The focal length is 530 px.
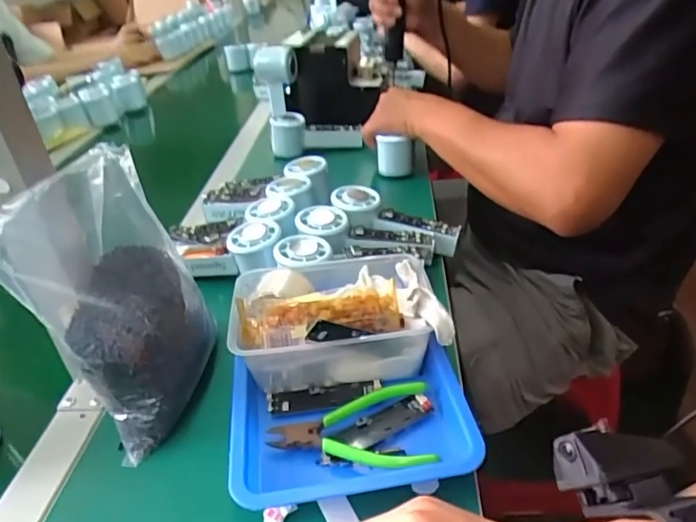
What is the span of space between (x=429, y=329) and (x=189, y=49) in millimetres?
1563

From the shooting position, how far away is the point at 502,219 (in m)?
0.818

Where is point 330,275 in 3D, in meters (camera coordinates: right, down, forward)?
(-0.017, 0.013, 0.497)

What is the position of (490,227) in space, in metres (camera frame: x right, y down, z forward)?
(0.221, -0.052, 0.823)

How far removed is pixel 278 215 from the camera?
0.583 metres

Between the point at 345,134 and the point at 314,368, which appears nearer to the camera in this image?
the point at 314,368

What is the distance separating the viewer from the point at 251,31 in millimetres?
2173

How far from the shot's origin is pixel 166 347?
407 millimetres

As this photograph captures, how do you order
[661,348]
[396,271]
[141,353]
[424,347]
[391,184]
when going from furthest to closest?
1. [661,348]
2. [391,184]
3. [396,271]
4. [424,347]
5. [141,353]

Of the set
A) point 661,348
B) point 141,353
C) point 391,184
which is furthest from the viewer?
point 661,348

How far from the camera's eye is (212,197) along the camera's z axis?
696 millimetres

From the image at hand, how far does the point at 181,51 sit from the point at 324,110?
768 millimetres

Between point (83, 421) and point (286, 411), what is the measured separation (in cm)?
17.2

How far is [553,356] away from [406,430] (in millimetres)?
427

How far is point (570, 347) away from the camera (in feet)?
2.375

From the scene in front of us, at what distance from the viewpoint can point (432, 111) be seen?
0.709 metres

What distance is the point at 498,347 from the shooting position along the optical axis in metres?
0.719

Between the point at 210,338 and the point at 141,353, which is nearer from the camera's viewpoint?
the point at 141,353

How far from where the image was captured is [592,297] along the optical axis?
2.519 feet

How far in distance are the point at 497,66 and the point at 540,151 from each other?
0.667m

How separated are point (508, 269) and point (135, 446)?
55.5 centimetres

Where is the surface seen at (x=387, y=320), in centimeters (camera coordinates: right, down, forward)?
(3.2, 4.8, 42.9)

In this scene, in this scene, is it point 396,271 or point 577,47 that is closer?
point 396,271
